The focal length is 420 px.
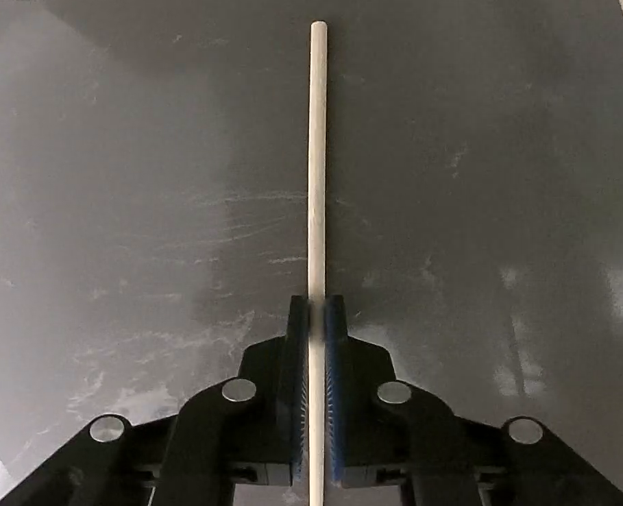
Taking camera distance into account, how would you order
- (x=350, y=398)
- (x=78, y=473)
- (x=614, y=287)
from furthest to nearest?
(x=614, y=287) > (x=350, y=398) > (x=78, y=473)

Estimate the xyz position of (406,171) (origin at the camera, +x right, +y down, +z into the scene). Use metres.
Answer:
(0.030, -0.025, 0.129)

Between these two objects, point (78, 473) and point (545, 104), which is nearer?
point (78, 473)

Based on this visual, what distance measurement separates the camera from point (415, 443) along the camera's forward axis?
0.069 m

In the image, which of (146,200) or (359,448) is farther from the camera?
(146,200)

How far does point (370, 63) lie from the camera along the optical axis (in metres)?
0.124

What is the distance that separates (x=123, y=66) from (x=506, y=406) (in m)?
0.184

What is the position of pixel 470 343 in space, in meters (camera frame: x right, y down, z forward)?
(0.055, 0.032, 0.138)

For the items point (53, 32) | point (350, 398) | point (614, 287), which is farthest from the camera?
point (614, 287)

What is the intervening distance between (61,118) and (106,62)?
2.5 cm

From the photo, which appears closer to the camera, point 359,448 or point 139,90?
point 359,448

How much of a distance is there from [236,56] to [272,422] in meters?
0.106

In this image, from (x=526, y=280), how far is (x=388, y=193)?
6.0cm

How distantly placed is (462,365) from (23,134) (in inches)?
6.98

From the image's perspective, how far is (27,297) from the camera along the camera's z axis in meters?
0.132

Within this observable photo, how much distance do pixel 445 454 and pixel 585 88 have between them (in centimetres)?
13.9

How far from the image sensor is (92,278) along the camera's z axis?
0.131 m

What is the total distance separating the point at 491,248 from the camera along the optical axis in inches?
5.27

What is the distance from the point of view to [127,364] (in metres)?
0.136

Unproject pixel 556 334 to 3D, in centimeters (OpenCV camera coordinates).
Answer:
(9.2, 3.3, 14.0)

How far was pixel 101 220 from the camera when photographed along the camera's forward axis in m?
0.129

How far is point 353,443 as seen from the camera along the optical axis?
7.4cm

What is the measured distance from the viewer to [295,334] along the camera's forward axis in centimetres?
10.6
